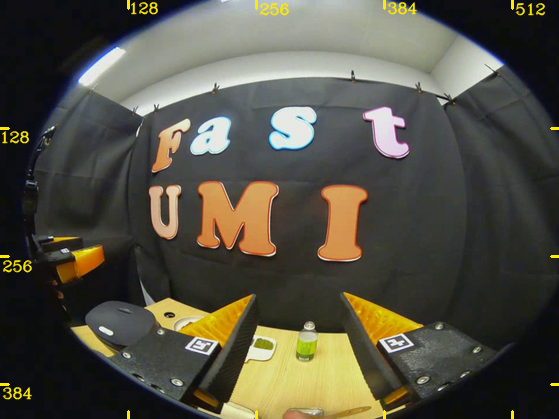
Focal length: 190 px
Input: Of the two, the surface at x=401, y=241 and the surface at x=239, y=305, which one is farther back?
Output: the surface at x=401, y=241
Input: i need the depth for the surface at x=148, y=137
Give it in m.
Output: around 0.843 metres
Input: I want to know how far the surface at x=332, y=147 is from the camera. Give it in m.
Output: around 0.646 metres
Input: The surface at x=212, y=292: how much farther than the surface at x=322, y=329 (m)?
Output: around 0.128 metres
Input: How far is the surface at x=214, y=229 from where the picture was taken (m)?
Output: around 0.722 metres
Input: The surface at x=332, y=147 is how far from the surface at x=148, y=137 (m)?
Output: around 1.048 metres
